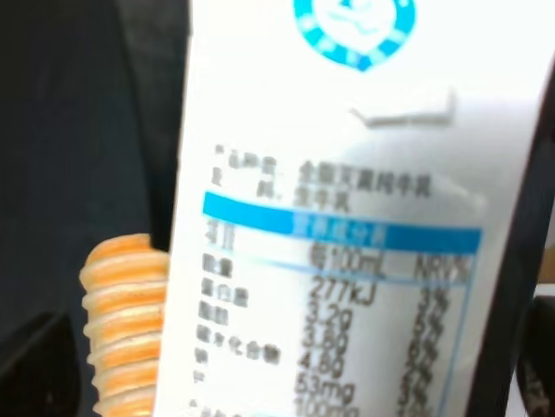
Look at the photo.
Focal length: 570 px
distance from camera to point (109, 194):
16 inches
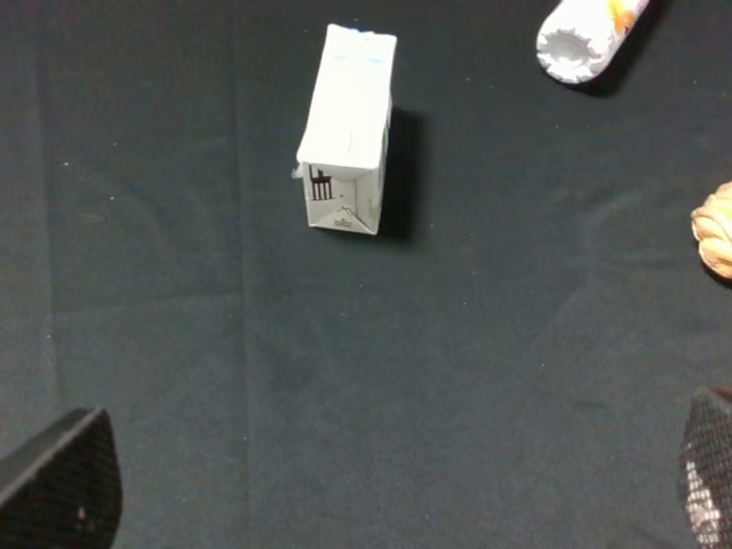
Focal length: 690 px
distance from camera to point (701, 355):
15 inches
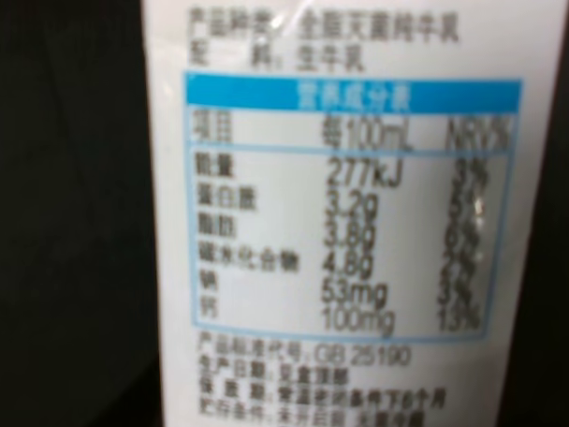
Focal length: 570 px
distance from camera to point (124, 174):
10 inches
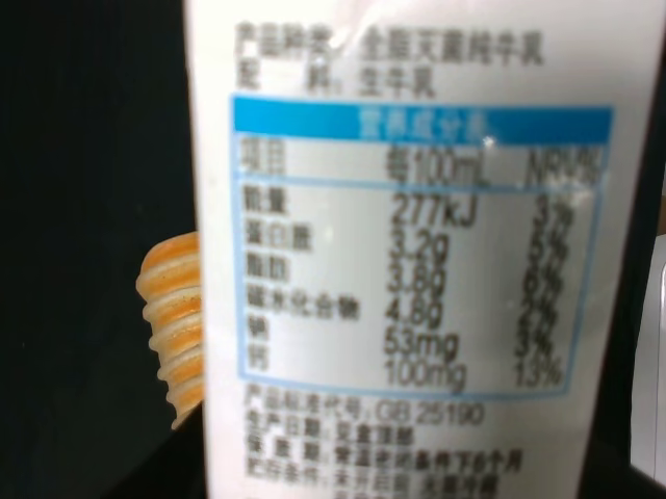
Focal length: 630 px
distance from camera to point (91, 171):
16 inches
